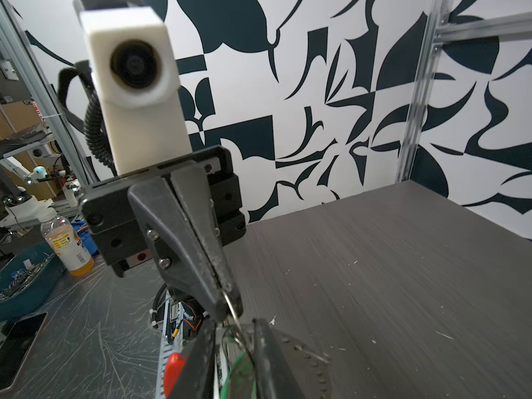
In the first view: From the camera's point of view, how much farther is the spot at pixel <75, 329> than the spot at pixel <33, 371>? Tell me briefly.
Around 6.9 centimeters deeper.
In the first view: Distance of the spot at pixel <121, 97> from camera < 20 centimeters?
yes
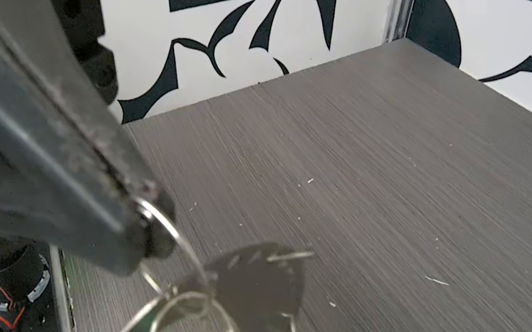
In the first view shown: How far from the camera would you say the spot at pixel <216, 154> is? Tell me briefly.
Close to 16.3 centimeters.
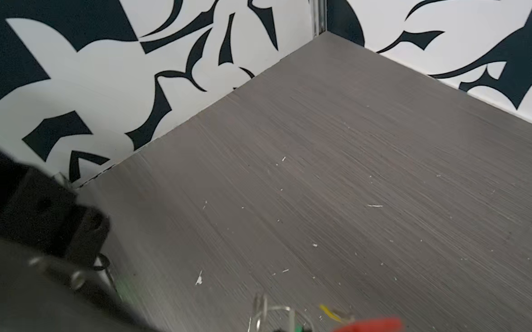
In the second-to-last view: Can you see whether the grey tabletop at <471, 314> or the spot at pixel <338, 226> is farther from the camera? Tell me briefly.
The spot at pixel <338, 226>, it's more distant.
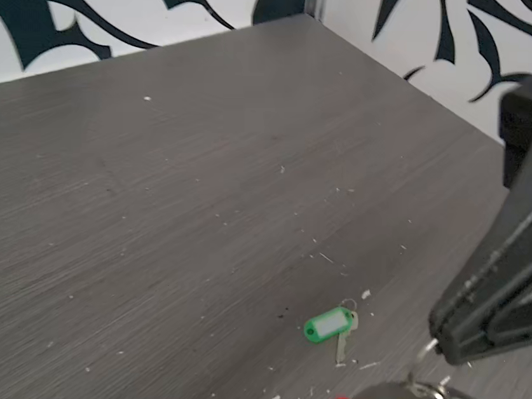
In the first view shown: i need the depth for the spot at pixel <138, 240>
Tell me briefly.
The spot at pixel <138, 240> sits about 13.9 centimeters away.
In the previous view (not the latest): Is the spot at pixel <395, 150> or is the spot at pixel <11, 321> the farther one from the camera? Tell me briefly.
The spot at pixel <395, 150>, it's more distant.
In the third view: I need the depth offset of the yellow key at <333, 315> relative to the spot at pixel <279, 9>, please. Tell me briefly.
Looks like -41.0 centimeters.
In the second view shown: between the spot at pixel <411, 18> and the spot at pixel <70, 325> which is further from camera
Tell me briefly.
That's the spot at pixel <411, 18>.
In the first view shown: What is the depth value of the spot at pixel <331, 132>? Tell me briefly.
That's 75.8 centimeters.
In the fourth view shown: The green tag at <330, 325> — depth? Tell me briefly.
Around 38.6 centimeters.
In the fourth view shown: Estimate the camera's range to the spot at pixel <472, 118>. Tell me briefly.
About 72.5 centimeters.
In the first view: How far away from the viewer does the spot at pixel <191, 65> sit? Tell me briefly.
I'd estimate 54.2 centimeters.
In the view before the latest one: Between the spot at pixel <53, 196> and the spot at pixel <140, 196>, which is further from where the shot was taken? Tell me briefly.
The farther one is the spot at pixel <140, 196>.
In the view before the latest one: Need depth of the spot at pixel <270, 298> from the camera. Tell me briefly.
It's 41.9 centimeters away.
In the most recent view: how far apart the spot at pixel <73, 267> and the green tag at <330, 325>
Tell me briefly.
Straight line: 24.1 centimeters.
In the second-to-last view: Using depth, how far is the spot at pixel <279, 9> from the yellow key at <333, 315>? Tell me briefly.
Approximately 69.4 centimeters.
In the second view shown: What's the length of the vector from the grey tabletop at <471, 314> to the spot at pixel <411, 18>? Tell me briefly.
It's about 62.1 centimeters.
